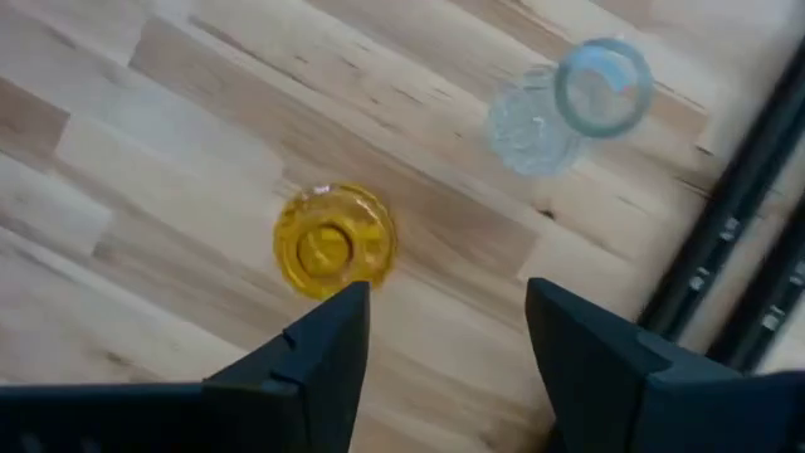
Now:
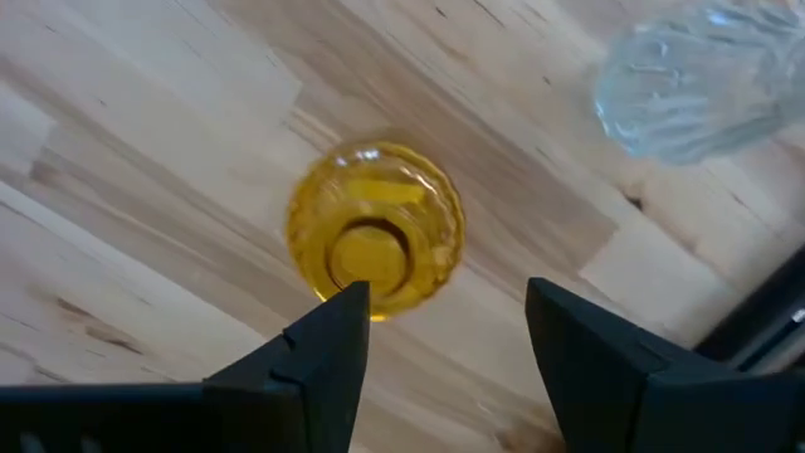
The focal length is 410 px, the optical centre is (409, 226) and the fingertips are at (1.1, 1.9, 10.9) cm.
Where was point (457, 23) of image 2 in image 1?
[388, 106]
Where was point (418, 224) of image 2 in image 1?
[356, 227]
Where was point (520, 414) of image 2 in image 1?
[499, 414]
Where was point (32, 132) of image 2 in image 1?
[96, 222]
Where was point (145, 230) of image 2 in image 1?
[177, 287]
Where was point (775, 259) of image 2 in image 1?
[671, 244]
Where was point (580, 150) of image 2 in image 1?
[493, 180]
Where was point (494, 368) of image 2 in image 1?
[468, 370]
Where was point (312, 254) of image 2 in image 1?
[288, 250]
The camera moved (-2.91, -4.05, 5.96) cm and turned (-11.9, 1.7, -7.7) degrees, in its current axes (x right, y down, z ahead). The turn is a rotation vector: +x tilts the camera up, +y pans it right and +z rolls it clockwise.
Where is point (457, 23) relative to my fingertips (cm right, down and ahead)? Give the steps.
Match in image 1: (388, 106)
Lens distortion: small
With the camera's turn undone = (388, 106) rotated by (11.9, -1.7, 7.7) degrees = (397, 3)
Parallax in x = 397 - 457 = -60 px
Pixels from centre = 397 - 409 = -12 px
Depth = (focal length · move right - pixels from centre · move ahead) / parallax = (410 · (-2.91) - (-12) · 5.96) / (-60) = (-1193.1 - (-71.52)) / (-60) = -1121.58 / (-60) = 18.7 cm
Right of the camera = (x - centre x) · depth / focal length = (457 - 409) · 18.7 / 410 = 2.2 cm
Down from the camera = (y - centre y) · depth / focal length = (23 - 226) · 18.7 / 410 = -9.3 cm
Offset = (right, down, depth) - fingertips = (2.2, -9.3, 18.7) - (1.1, 1.9, 10.9) = (1.1, -11.2, 7.8) cm
Would the fingertips close on that exact spot? no
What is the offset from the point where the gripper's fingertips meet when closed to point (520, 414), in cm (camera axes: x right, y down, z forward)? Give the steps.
Match in image 1: (499, 414)
Lens distortion: small
With the camera's turn undone = (499, 414) rotated by (11.9, -1.7, 7.7) degrees = (462, 327)
Parallax in y = 327 - 414 = -87 px
Pixels from centre = 327 - 226 = 101 px
Depth = (focal length · move down - pixels from centre · move ahead) / parallax = (410 · (-4.05) - 101 · 5.96) / (-87) = (-1660.5 - 601.96) / (-87) = -2262.46 / (-87) = 26.0 cm
Right of the camera = (x - centre x) · depth / focal length = (520 - 409) · 26.0 / 410 = 7.0 cm
Down from the camera = (y - centre y) · depth / focal length = (414 - 226) · 26.0 / 410 = 11.9 cm
Offset = (right, down, depth) - fingertips = (7.0, 11.9, 26.0) - (1.1, 1.9, 10.9) = (5.9, 10.0, 15.1) cm
Would the fingertips close on that exact spot? no
